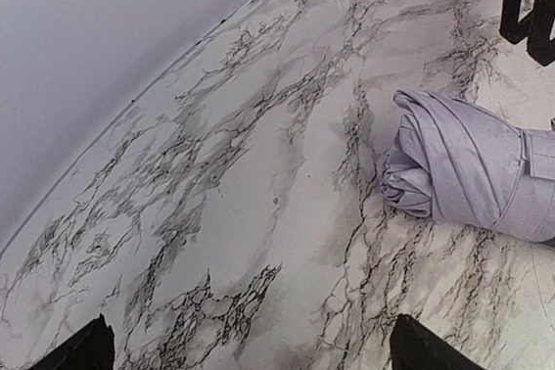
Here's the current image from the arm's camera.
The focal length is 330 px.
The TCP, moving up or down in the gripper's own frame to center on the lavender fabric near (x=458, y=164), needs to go 23 millimeters up.
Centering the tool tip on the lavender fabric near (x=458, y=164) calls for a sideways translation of 116 millimeters right.
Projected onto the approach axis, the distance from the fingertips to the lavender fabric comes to 84 millimeters.
